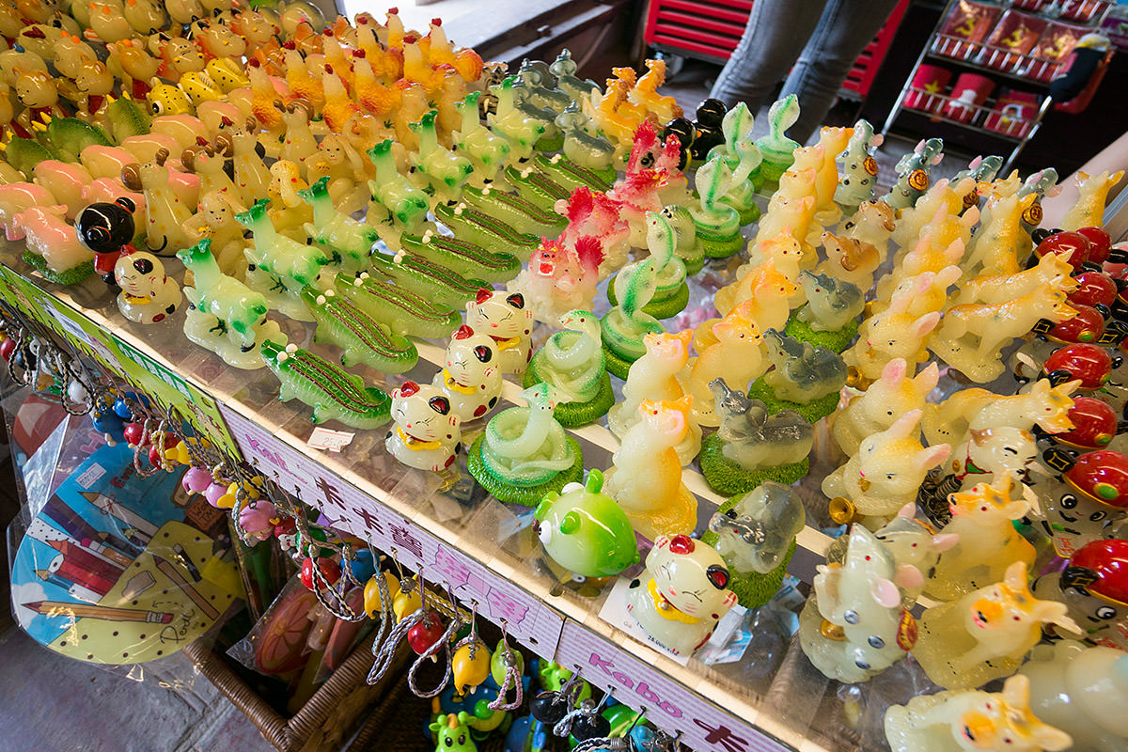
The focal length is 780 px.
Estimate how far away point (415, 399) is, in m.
0.37
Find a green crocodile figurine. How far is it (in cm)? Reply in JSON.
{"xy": [326, 386], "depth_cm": 39.9}
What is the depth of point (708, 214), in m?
0.55
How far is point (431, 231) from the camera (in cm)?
51.8
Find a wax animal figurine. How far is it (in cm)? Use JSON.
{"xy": [985, 632], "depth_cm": 29.5}
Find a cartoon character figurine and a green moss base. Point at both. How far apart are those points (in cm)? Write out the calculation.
Cartoon character figurine: at (856, 614), depth ≈ 30.2 cm
Green moss base: at (523, 491), depth ≈ 37.8 cm
Offset across the image ≈ 13.8 cm
Depth offset = 37.8 - 30.2 = 7.6 cm
Total distance = √(offset across the image² + depth offset²) = √(13.8² + 7.6²) = 15.8 cm
